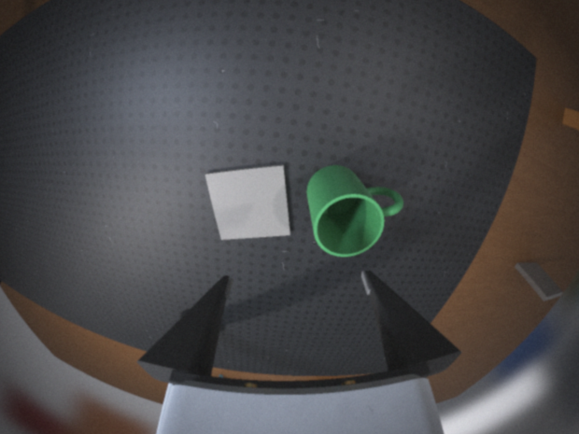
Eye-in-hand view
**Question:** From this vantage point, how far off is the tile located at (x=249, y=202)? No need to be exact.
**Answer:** 31 centimetres

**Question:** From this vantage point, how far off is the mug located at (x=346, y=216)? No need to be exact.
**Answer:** 31 centimetres

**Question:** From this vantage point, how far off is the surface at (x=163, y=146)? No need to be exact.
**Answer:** 27 centimetres

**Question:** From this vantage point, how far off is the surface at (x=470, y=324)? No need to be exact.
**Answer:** 166 centimetres

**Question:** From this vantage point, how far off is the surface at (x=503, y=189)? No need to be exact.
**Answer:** 30 centimetres

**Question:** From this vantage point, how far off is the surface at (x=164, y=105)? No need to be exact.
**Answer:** 25 centimetres

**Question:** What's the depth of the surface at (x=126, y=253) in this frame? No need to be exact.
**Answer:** 36 centimetres

